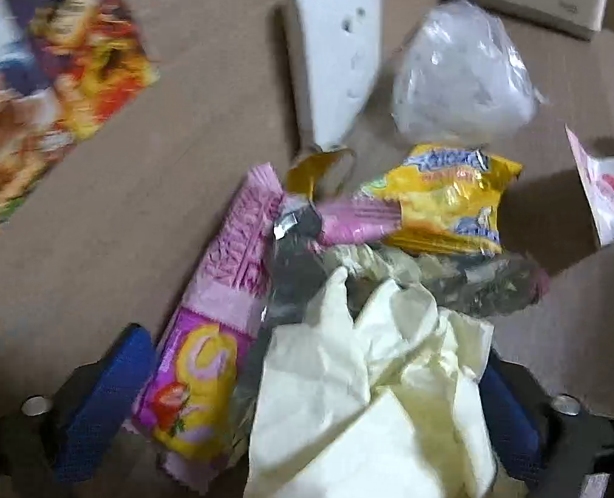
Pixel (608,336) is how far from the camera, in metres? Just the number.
0.109
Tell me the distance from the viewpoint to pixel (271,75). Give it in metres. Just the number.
0.124
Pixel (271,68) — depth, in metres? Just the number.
0.122
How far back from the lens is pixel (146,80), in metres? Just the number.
0.080
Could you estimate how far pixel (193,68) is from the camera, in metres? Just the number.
0.092
